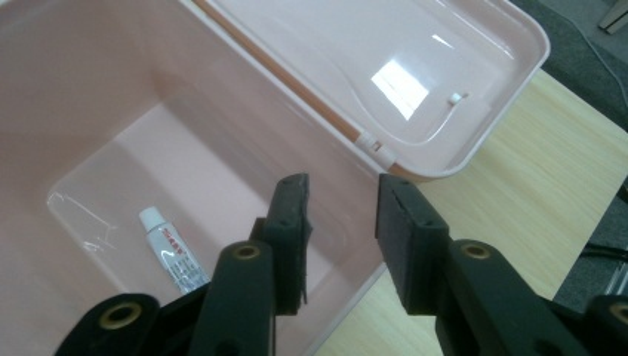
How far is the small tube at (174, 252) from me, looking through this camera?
Roughly 24.6 cm.

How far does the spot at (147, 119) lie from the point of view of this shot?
Roughly 27.6 cm.

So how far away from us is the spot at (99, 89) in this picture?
Roughly 22.4 cm.

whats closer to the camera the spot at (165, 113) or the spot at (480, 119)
The spot at (480, 119).

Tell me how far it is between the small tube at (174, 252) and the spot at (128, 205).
Roughly 5.6 cm.

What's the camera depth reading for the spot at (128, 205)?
Roughly 25.7 cm.

